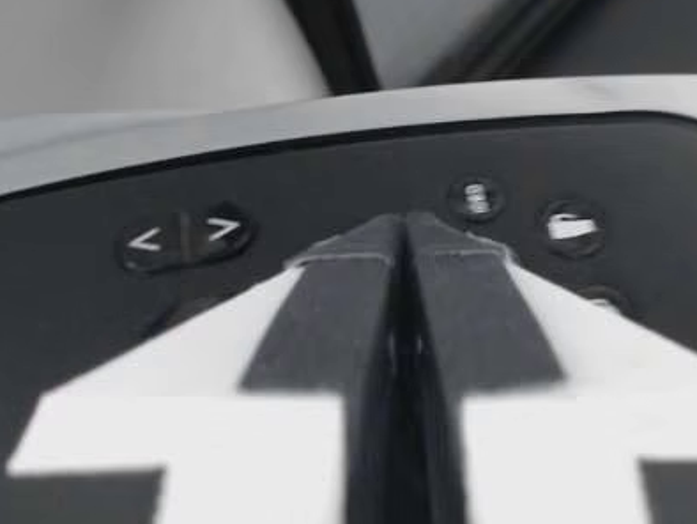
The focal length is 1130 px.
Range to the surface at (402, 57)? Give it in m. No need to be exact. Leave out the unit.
0.46
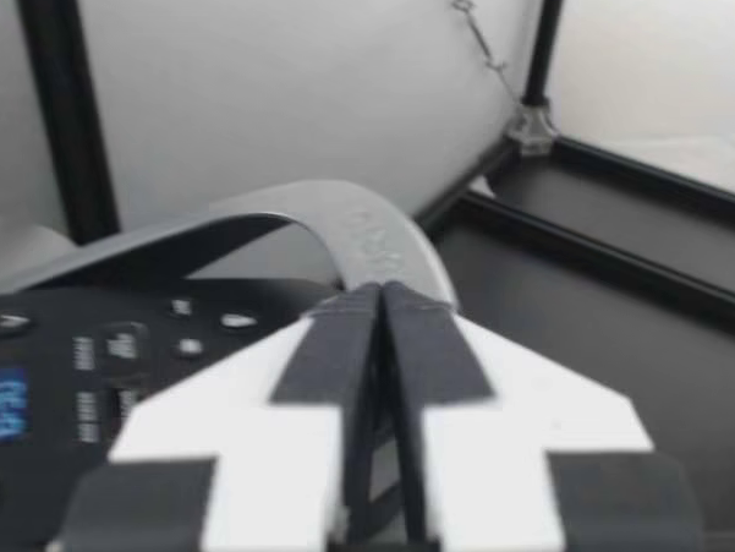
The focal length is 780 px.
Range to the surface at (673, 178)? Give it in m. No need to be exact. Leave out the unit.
0.73
